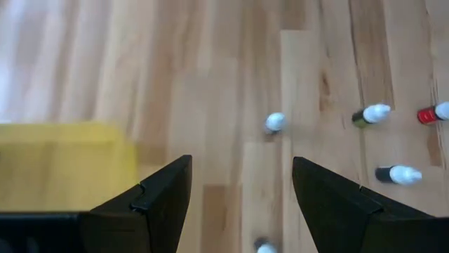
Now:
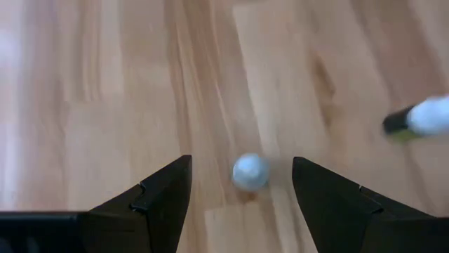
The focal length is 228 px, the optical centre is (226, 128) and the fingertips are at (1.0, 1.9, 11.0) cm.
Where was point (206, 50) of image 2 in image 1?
[261, 55]
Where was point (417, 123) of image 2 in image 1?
[365, 116]
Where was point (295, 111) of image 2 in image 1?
[305, 99]
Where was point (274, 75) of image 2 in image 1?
[297, 76]
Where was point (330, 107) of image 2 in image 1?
[325, 101]
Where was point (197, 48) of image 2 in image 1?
[256, 53]
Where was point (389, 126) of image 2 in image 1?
[354, 117]
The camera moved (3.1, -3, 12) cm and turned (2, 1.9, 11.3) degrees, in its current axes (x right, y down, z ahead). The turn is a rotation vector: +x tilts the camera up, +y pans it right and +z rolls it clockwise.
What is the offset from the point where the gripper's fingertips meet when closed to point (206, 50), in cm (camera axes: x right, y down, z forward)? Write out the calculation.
Same point in image 1: (261, 55)
Lens distortion: small
Corrected for the turn = (261, 55) rotated by (-2, -1.9, -11.3) degrees = (239, 59)
Disparity in x = 239 − 206 = 33 px
Pixels from centre = 239 − 226 = 13 px
Depth = (focal length × move right − pixels from centre × move ahead) ÷ disparity = (228 × 3.1 − 13 × 12) ÷ 33 = (706.8 − 156) ÷ 33 = 550.8 ÷ 33 = 16.7 cm
Right of the camera = (x − centre x) × depth ÷ focal length = (206 − 226) × 16.7 ÷ 228 = -1.5 cm
Down from the camera = (y − centre y) × depth ÷ focal length = (50 − 128) × 16.7 ÷ 228 = -5.7 cm
Offset = (right, down, depth) − fingertips = (-1.5, -5.7, 16.7) − (1.0, 1.9, 11.0) = (-2.5, -7.6, 5.7) cm
Between the fingers? no
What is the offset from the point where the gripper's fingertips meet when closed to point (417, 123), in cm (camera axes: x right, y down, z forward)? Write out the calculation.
Same point in image 1: (365, 116)
Lens distortion: small
Corrected for the turn = (365, 116) rotated by (-2, -1.9, -11.3) degrees = (350, 98)
Disparity in x = 350 − 417 = -67 px
Pixels from centre = 350 − 226 = 124 px
Depth = (focal length × move right − pixels from centre × move ahead) ÷ disparity = (228 × 3.1 − 124 × 12) ÷ (-67) = (706.8 − 1488) ÷ (-67) = -781.2 ÷ (-67) = 11.7 cm
Right of the camera = (x − centre x) × depth ÷ focal length = (417 − 226) × 11.7 ÷ 228 = 9.8 cm
Down from the camera = (y − centre y) × depth ÷ focal length = (123 − 128) × 11.7 ÷ 228 = -0.3 cm
Offset = (right, down, depth) − fingertips = (9.8, -0.3, 11.7) − (1.0, 1.9, 11.0) = (8.8, -2.2, 0.7) cm
Between the fingers? no
